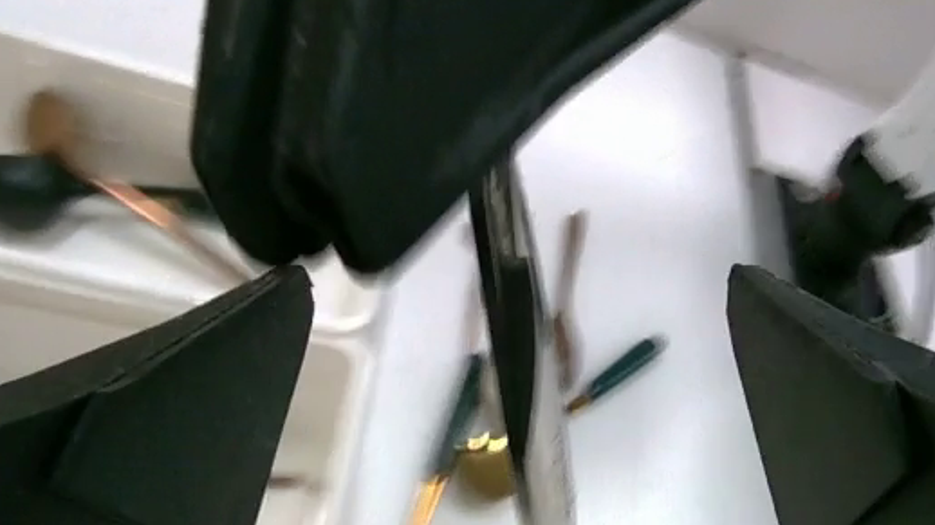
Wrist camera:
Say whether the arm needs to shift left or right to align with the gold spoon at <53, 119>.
Left.
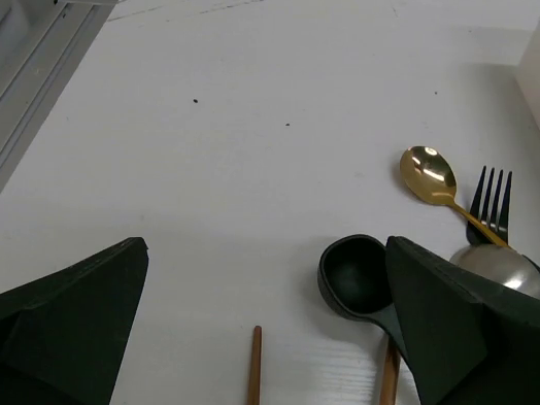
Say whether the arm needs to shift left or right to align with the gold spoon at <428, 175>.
Right.
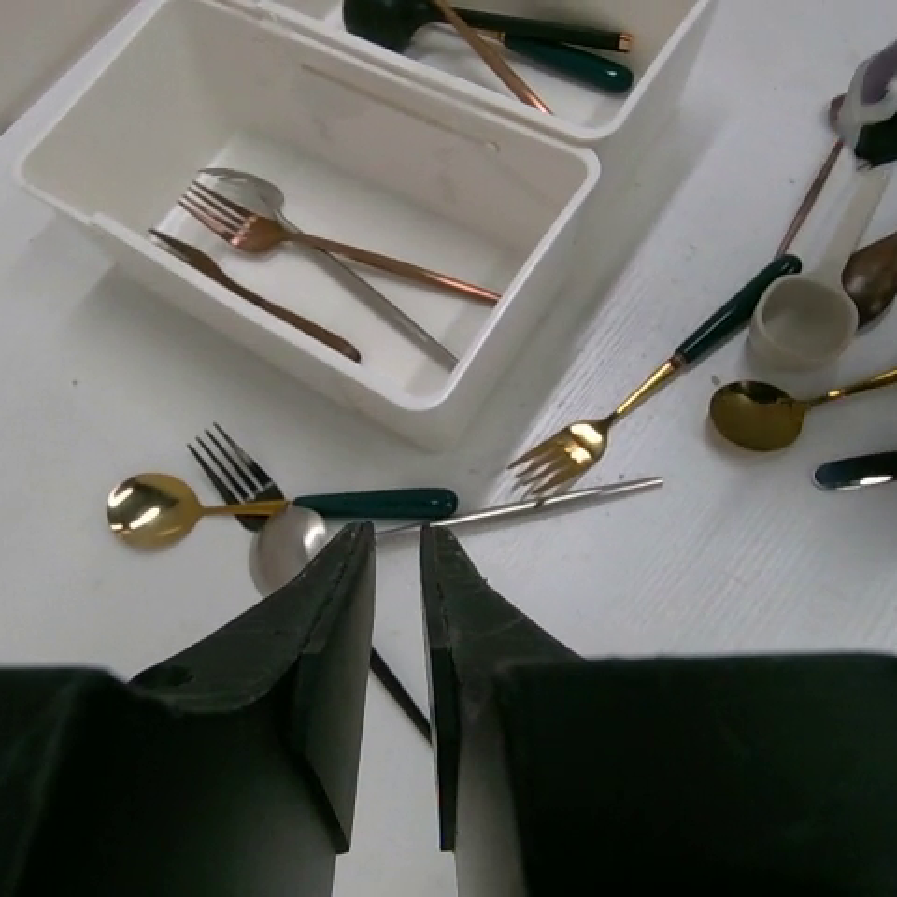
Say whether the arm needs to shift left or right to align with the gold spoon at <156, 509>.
Left.
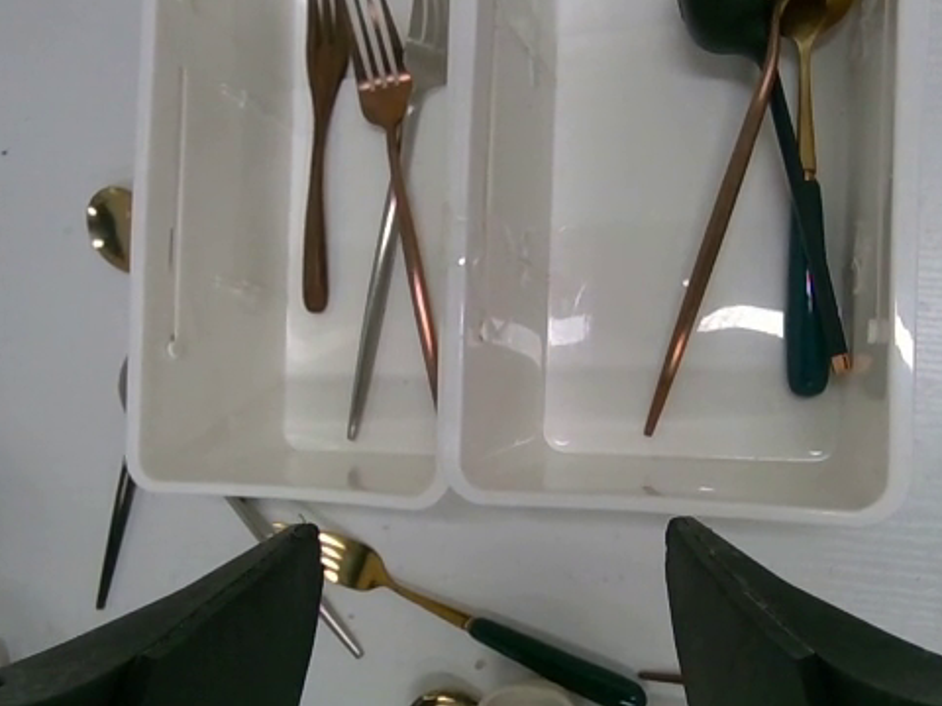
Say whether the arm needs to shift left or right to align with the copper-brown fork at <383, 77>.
Left.
